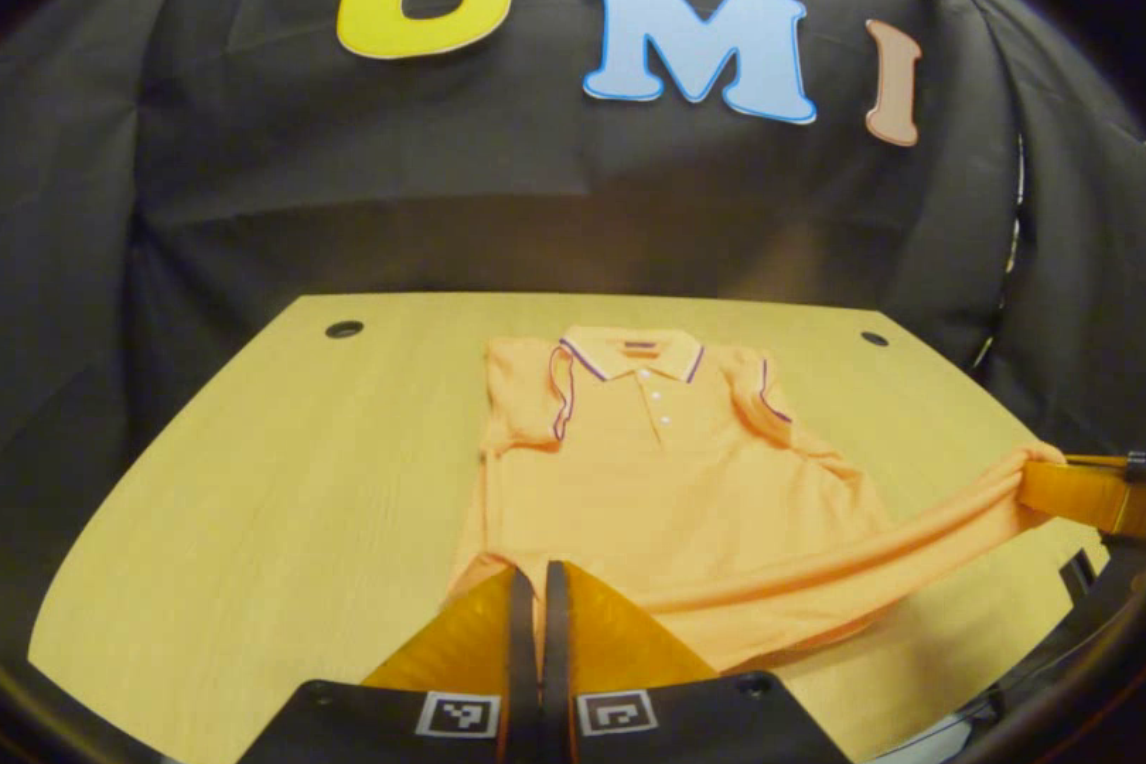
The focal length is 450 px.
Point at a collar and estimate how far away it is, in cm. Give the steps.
Location: (614, 351)
Edge pixels: (571, 352), (701, 357)
Span in the image = sqrt((701 - 571)**2 + (357 - 352)**2) = 130 px
True span ~ 16.7 cm
Depth = focal length * true span / span in the image = 450 * 16.7 / 130 = 57.8 cm
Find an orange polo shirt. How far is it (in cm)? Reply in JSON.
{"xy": [658, 478], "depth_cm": 36.6}
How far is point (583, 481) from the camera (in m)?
0.368
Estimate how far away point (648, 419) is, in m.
0.448
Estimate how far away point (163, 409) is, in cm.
84.0
